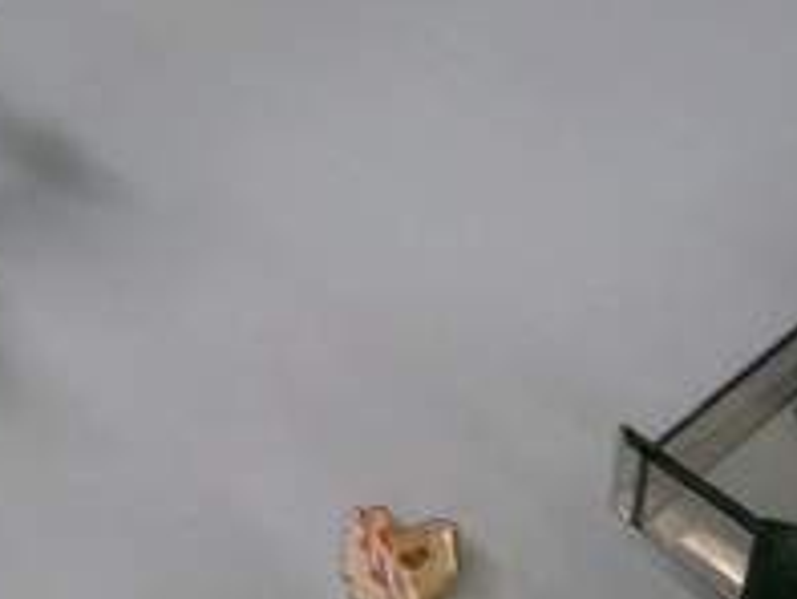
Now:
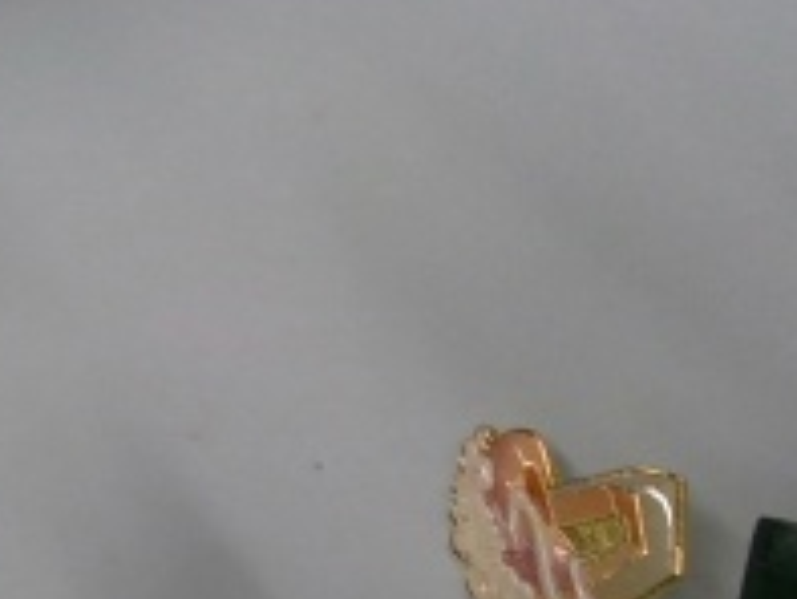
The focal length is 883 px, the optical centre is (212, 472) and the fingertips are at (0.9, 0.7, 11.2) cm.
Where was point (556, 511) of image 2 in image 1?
[395, 547]
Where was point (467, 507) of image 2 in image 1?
[349, 551]
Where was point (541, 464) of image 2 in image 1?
[387, 523]
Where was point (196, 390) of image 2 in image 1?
[190, 497]
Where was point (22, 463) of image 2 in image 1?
[79, 544]
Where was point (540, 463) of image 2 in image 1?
[386, 523]
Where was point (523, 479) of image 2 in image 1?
[378, 532]
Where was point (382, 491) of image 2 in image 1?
[302, 547]
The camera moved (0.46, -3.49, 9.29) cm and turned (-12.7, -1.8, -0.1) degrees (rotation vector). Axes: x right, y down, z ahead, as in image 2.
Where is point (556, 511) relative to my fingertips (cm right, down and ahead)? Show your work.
Match in image 1: (395, 547)
Lens distortion: small
Without the rotation = (395, 547) rotated by (12.7, 1.8, 0.1) degrees = (425, 351)
Disparity in y = 351 - 511 = -160 px
Pixels from centre = 351 - 472 = -121 px
Depth = (focal length · move down - pixels from centre · move ahead) / disparity = (883 · (-3.49) - (-121) · 9.29) / (-160) = (-3081.67 - (-1124.09)) / (-160) = -1957.58 / (-160) = 12.2 cm
Right of the camera = (x - centre x) · depth / focal length = (556 - 212) · 12.2 / 883 = 4.8 cm
Down from the camera = (y - centre y) · depth / focal length = (511 - 472) · 12.2 / 883 = 0.5 cm
Offset = (right, down, depth) - fingertips = (4.8, 0.5, 12.2) - (0.9, 0.7, 11.2) = (3.9, -0.2, 1.0) cm
Would the fingertips close on that exact spot? maybe
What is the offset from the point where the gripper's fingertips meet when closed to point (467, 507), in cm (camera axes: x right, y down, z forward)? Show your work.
Match in image 1: (349, 551)
Lens distortion: small
Without the rotation = (349, 551) rotated by (12.7, 1.8, 0.1) degrees = (378, 355)
Disparity in y = 355 - 507 = -152 px
Pixels from centre = 355 - 472 = -117 px
Depth = (focal length · move down - pixels from centre · move ahead) / disparity = (883 · (-3.49) - (-117) · 9.29) / (-152) = (-3081.67 - (-1086.93)) / (-152) = -1994.74 / (-152) = 13.1 cm
Right of the camera = (x - centre x) · depth / focal length = (467 - 212) · 13.1 / 883 = 3.8 cm
Down from the camera = (y - centre y) · depth / focal length = (507 - 472) · 13.1 / 883 = 0.5 cm
Offset = (right, down, depth) - fingertips = (3.8, 0.5, 13.1) - (0.9, 0.7, 11.2) = (2.9, -0.2, 1.9) cm
Would the fingertips close on that exact spot? no
